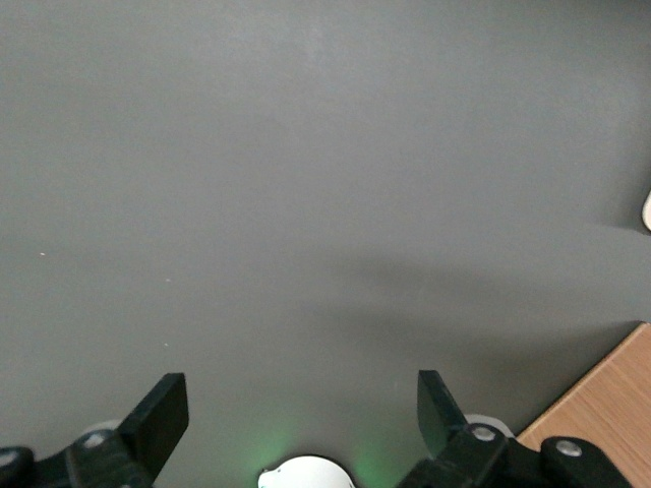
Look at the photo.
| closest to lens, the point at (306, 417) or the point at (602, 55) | point at (602, 55) |
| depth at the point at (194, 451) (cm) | 68.6 |
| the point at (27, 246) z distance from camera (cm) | 60.6 |
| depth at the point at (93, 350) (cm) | 64.7 |
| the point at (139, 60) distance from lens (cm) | 52.0 |
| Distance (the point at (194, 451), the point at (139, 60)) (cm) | 62.8 |
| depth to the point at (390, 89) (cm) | 50.5 |
